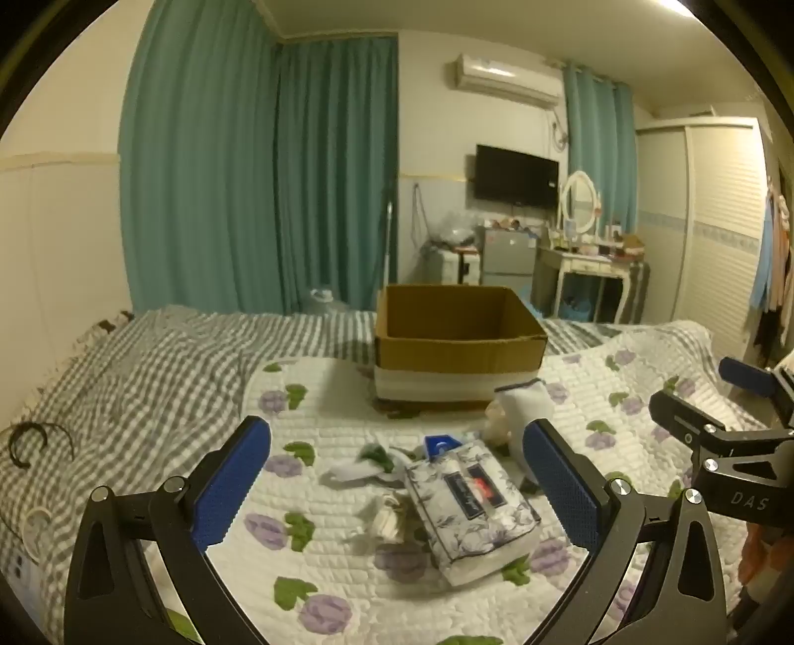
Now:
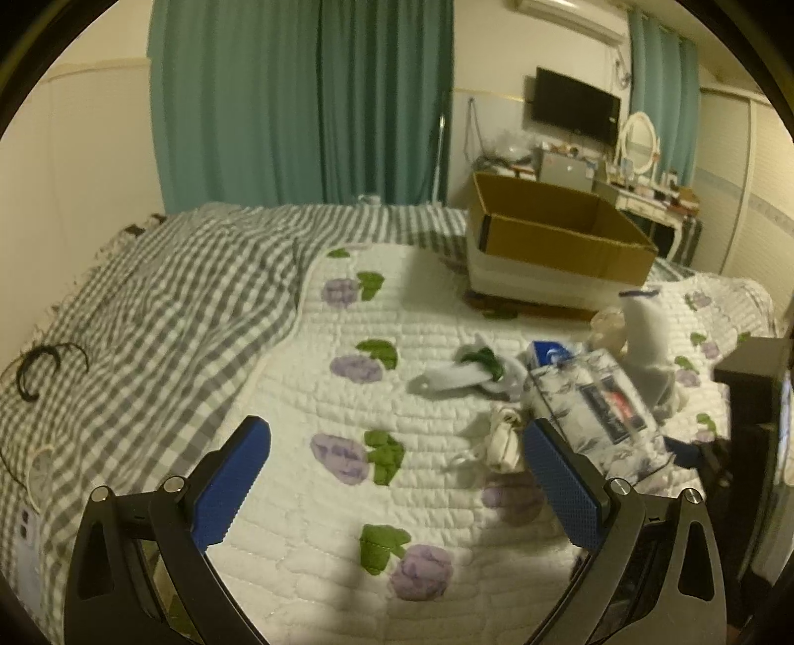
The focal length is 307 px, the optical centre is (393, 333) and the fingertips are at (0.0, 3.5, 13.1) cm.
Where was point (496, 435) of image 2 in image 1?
[378, 515]
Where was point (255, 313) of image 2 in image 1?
[205, 421]
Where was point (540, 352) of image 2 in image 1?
[430, 445]
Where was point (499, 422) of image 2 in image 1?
[381, 505]
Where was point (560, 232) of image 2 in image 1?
[443, 343]
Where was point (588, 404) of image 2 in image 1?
[451, 489]
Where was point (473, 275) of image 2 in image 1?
[376, 385]
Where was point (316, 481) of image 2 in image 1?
[245, 546]
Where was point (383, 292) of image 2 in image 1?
[305, 402]
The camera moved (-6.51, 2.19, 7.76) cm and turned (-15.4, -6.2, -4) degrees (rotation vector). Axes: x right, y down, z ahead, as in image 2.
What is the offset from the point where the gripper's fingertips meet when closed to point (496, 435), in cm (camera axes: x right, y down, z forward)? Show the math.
Match in image 1: (378, 515)
Lens distortion: too large to triangulate
Depth by eye: about 19.6 cm
Right of the camera: about 7.2 cm
Down from the camera: about 7.0 cm
From the fingertips = (right, down, depth) - fingertips = (7.2, 7.0, 19.6) - (0.0, 3.5, 13.1) = (7.2, 3.5, 6.5) cm
Between the fingers? no
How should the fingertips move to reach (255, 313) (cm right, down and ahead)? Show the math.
Match in image 1: (205, 421)
Lens distortion: too large to triangulate
Depth by eye: about 26.8 cm
Right of the camera: about -12.9 cm
Down from the camera: about -1.8 cm
From the fingertips = (right, down, depth) - fingertips = (-12.9, -1.8, 26.8) - (0.0, 3.5, 13.1) = (-12.9, -5.3, 13.7) cm
Between the fingers? no
